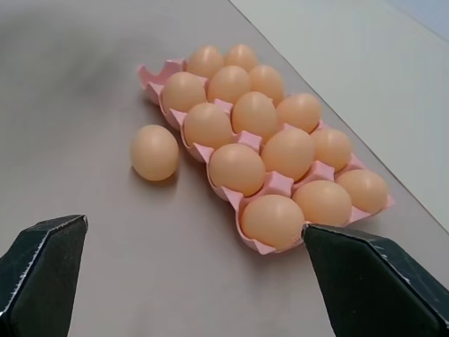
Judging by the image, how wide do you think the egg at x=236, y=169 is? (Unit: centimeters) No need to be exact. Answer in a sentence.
Side to side, the width of the egg at x=236, y=169 is about 4 cm.
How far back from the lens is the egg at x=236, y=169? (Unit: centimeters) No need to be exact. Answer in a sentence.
The camera depth at the egg at x=236, y=169 is 25 cm.
